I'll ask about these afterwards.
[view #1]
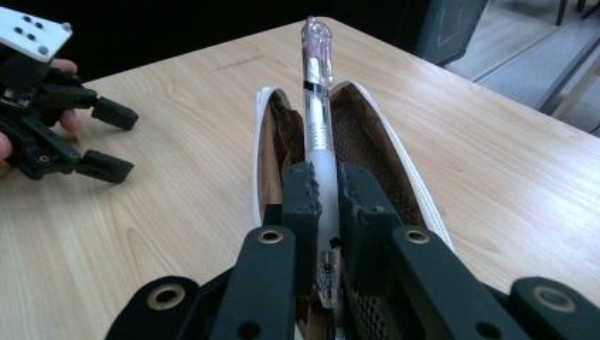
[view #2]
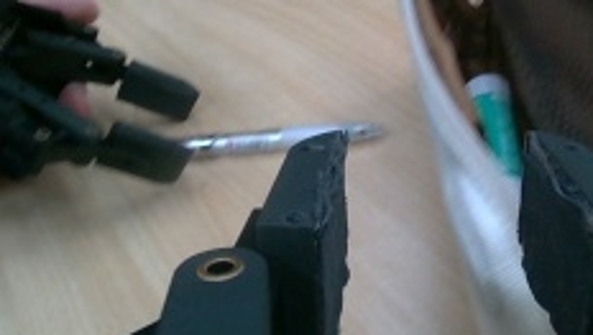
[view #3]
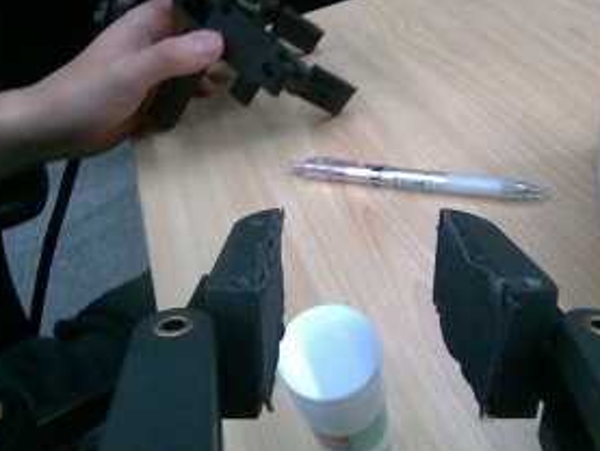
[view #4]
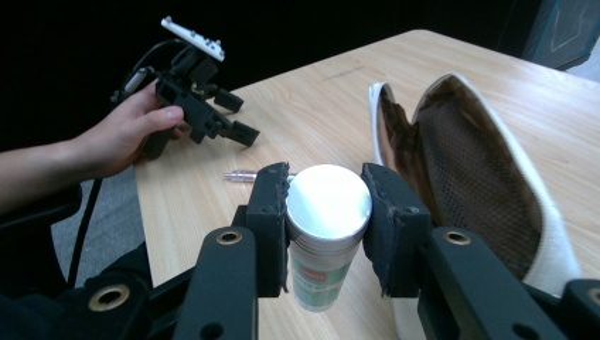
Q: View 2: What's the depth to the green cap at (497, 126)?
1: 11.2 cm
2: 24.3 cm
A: 2
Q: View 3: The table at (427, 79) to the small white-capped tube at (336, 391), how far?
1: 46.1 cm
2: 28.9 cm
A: 2
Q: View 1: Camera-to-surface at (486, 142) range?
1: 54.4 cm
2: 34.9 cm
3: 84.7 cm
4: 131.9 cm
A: 2
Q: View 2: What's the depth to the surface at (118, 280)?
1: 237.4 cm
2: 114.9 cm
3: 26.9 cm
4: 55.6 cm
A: 3
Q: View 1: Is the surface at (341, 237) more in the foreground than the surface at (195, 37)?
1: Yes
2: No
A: 1
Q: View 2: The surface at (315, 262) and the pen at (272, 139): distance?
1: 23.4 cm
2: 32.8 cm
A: 1
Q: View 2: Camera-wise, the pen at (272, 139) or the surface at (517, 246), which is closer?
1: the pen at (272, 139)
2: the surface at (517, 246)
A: 2
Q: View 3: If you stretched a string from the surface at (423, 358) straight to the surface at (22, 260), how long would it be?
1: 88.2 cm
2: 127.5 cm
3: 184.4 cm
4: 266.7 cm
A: 2
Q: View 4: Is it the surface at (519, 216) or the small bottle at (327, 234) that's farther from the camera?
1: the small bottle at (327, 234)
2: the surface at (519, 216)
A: 2
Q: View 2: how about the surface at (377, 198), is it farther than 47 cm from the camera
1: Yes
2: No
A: 2
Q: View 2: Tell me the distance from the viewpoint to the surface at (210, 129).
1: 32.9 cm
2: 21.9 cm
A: 1
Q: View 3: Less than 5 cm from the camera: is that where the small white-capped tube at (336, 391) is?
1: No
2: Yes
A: 1
